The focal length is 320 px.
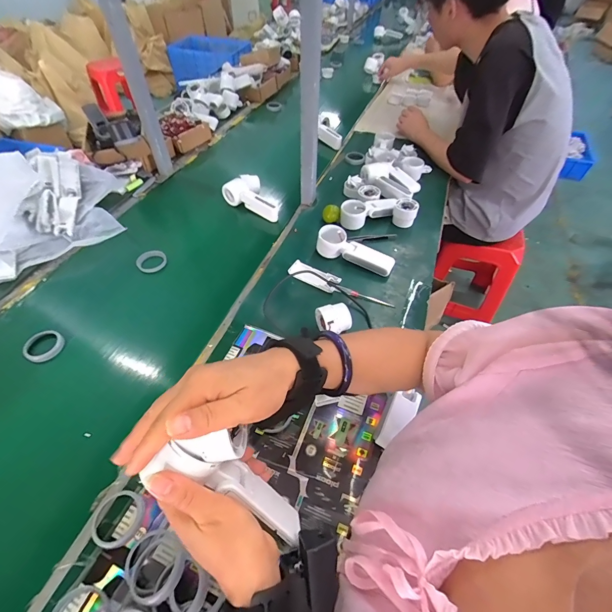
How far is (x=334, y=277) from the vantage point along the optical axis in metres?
0.656

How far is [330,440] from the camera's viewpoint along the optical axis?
464 millimetres

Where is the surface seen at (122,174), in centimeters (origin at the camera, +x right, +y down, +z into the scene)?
(-50.4, -36.3, 89.1)

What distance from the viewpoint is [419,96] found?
1.272m

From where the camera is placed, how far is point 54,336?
0.582 metres

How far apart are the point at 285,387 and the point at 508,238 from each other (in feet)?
3.576

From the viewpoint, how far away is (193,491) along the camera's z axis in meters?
0.244

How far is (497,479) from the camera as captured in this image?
0.226 m

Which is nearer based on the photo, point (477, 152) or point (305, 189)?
point (305, 189)

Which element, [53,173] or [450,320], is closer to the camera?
[53,173]

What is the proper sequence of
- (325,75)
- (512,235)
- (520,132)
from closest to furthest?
(520,132) < (512,235) < (325,75)

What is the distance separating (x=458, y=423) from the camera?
0.283 metres

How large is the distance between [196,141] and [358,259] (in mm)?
725

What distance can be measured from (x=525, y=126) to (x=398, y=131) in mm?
391

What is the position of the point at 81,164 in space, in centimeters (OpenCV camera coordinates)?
(-57.6, -36.1, 82.7)

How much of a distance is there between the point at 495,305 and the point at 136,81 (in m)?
1.415

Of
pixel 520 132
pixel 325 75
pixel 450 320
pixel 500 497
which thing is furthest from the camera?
pixel 325 75

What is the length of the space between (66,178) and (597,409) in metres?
1.041

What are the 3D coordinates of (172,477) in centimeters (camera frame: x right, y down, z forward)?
(-10.0, 12.9, 24.3)

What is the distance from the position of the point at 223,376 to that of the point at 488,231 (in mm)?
1068

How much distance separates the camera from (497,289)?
1.277m

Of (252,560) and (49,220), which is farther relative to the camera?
(49,220)

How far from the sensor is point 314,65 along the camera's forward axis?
2.015 ft
